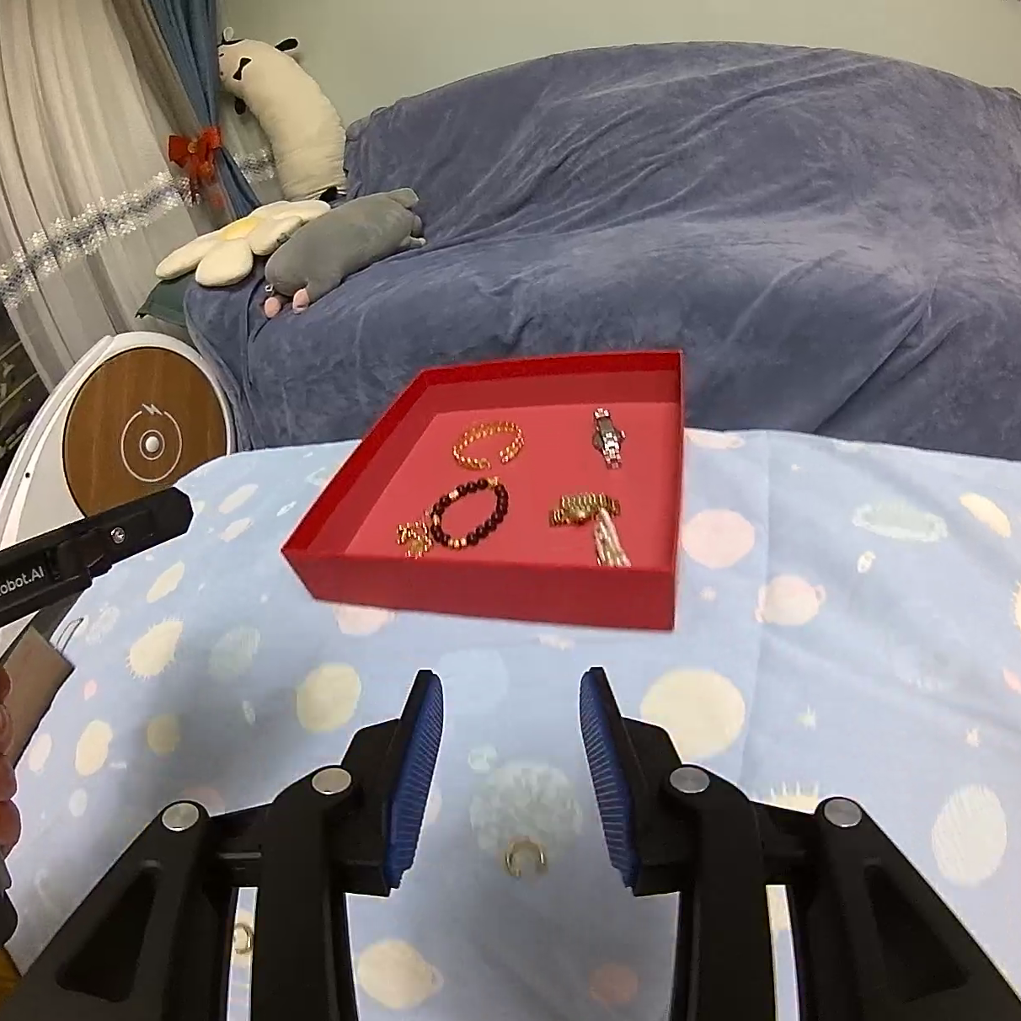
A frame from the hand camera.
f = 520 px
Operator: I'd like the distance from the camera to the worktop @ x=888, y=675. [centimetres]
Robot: It's about 20.2 cm away.
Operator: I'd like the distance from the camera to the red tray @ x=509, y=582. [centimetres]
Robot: It's about 26.5 cm away.
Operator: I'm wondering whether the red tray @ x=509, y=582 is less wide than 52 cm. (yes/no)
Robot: Yes.
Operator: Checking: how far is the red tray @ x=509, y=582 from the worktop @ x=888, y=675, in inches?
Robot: Around 8.0 in.
